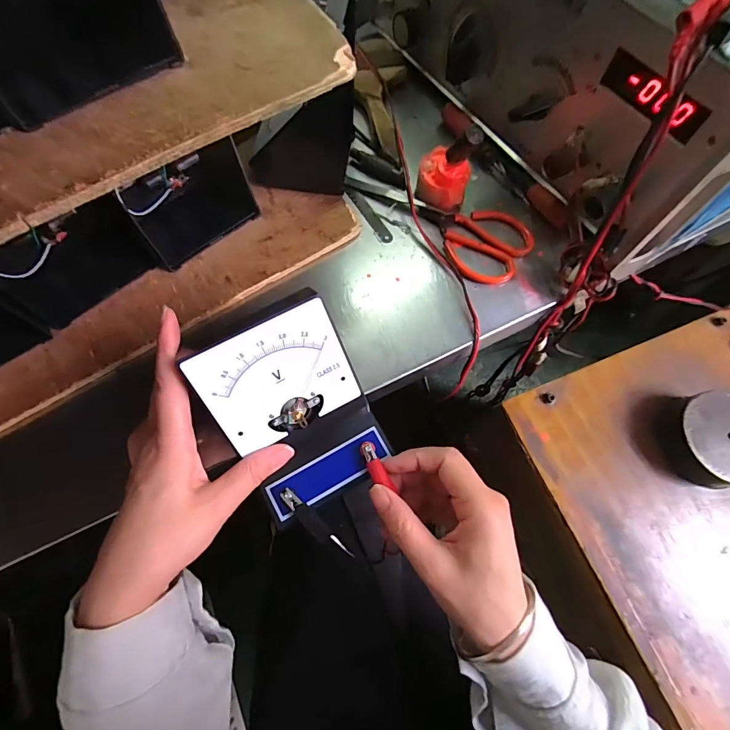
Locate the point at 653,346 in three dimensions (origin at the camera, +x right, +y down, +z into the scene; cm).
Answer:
(33.9, -2.2, 45.9)

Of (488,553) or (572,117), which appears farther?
(572,117)

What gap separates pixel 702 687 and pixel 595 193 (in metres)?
0.437

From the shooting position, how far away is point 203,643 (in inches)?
10.55

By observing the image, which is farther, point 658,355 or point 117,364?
point 658,355

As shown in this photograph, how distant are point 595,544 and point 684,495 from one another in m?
0.115

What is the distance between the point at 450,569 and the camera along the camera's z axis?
9.15 inches

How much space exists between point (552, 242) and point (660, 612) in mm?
363

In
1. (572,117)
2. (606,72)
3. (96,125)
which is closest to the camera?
(96,125)

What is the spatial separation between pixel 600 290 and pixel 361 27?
42.7 cm

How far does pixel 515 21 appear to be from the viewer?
0.327 m

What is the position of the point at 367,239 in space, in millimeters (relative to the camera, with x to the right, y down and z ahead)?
(2, -119, 370)

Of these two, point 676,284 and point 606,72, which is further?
point 676,284

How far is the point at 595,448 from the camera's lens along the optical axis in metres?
0.416

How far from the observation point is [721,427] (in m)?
0.389

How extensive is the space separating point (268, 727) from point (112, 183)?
46.3 centimetres

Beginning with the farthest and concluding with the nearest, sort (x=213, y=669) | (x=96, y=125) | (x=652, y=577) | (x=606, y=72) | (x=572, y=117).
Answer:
(x=652, y=577), (x=572, y=117), (x=606, y=72), (x=213, y=669), (x=96, y=125)

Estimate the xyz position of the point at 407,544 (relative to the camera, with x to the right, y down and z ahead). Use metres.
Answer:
(0.026, 0.111, 0.241)

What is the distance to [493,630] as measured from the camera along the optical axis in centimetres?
22.6

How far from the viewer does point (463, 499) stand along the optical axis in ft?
0.795

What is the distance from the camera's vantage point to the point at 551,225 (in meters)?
0.376

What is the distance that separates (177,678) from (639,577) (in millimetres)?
401

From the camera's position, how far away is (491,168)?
1.340 feet
